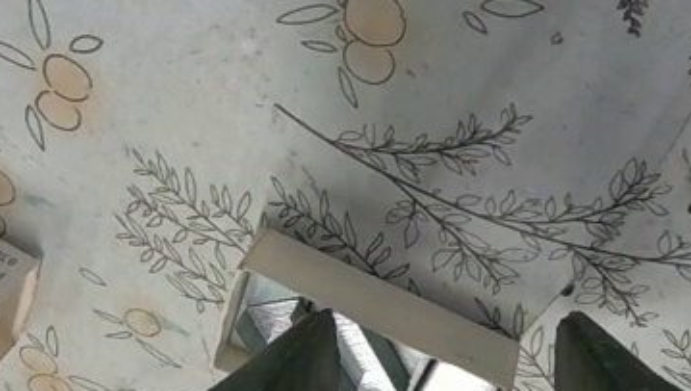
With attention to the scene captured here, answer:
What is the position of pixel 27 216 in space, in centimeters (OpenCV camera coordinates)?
(-6.6, 0.5, 18.3)

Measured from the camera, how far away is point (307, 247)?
16.2 centimetres

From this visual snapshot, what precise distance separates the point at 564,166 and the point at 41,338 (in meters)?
0.133

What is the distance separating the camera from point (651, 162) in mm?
132

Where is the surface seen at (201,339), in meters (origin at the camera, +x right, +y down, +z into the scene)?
(-0.031, 0.032, 0.188)

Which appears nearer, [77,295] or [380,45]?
[380,45]

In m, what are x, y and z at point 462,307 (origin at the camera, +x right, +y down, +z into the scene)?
(0.023, 0.022, 0.161)

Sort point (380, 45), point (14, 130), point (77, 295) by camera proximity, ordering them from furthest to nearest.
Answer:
point (77, 295), point (14, 130), point (380, 45)

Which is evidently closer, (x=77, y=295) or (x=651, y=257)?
(x=651, y=257)

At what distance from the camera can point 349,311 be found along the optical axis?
15.5 centimetres

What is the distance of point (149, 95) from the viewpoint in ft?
0.513

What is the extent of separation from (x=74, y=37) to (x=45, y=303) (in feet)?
0.232

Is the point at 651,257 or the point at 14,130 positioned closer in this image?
the point at 651,257

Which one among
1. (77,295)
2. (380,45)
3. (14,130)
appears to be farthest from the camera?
(77,295)

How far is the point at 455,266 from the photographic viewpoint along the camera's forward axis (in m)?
0.156

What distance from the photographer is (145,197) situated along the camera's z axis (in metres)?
0.170

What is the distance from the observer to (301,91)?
0.478ft

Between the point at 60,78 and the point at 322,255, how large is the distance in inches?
2.27

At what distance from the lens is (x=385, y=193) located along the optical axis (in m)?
0.152

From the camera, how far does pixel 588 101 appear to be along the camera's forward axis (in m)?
0.130

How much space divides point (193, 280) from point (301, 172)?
0.040 meters
